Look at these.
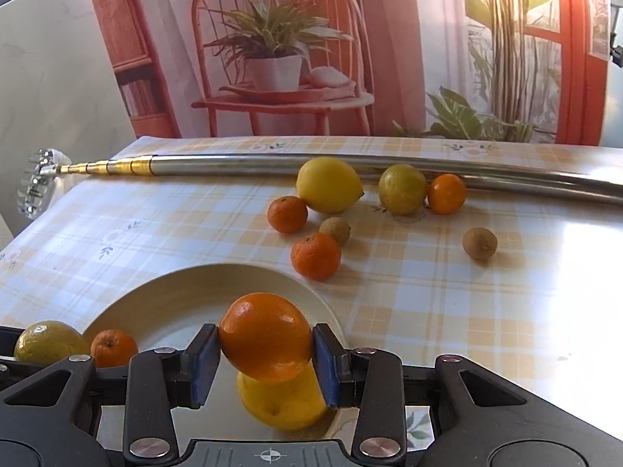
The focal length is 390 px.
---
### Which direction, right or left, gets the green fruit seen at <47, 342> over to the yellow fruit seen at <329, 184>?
right

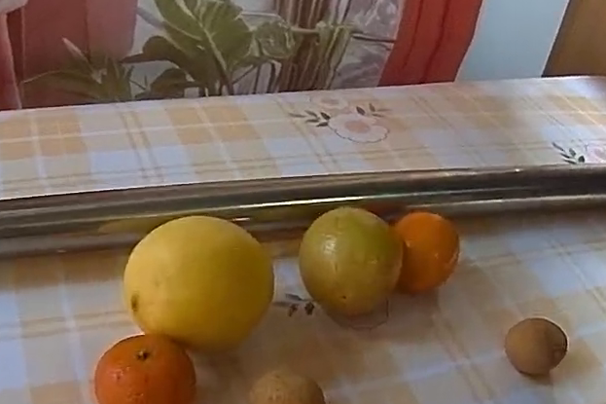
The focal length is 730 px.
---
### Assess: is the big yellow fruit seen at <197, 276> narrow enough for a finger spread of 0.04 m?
no

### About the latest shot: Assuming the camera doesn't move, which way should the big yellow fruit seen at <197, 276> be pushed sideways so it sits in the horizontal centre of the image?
right

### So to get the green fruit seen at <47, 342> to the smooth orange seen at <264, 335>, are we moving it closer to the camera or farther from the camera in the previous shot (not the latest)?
closer

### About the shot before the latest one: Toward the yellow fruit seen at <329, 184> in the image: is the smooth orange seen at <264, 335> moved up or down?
up

